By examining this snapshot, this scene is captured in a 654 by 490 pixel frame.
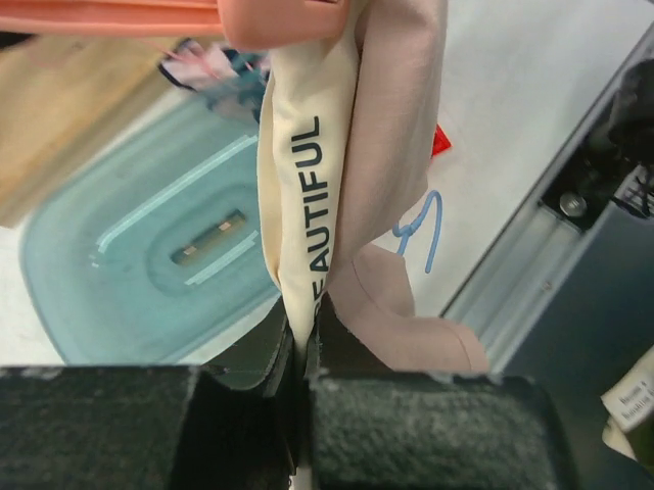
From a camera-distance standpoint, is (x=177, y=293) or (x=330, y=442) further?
(x=177, y=293)

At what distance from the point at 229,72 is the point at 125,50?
19.2 cm

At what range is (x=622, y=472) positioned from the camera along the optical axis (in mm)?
435

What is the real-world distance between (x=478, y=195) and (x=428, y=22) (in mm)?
452

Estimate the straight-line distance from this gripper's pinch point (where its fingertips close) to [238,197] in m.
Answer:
0.394

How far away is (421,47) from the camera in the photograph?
8.6 cm

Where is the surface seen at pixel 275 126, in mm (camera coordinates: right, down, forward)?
(-10, -26, 85)

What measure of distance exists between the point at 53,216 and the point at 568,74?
0.710 meters

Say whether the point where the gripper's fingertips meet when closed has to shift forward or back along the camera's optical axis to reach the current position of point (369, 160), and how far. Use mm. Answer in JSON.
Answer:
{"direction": "back", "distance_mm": 53}

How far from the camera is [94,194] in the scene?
1.751ft

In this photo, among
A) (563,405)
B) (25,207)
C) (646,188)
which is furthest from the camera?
(25,207)

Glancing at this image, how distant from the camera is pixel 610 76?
20.52 inches

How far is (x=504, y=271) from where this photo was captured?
48.3 centimetres

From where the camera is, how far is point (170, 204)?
0.524 metres

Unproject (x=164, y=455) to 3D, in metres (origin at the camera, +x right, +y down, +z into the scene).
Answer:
(-0.012, 0.015, 0.030)

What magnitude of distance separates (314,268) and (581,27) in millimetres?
639

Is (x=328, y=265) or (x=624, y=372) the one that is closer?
(x=328, y=265)

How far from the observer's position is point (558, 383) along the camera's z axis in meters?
0.456

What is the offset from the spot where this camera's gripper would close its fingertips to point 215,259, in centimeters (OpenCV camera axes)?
(-13.3, -0.4, 35.7)

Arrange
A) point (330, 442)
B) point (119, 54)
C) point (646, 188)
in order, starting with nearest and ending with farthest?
point (330, 442) → point (646, 188) → point (119, 54)

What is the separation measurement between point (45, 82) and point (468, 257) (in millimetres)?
629

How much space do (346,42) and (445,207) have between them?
0.443m

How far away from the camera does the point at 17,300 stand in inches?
20.19

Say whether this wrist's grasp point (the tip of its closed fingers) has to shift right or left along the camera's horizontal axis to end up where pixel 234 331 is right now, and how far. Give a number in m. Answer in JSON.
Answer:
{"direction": "left", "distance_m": 0.105}

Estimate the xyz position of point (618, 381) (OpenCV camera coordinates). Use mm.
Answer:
(329, 148, 445)

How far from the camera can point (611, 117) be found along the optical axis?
16.06 inches
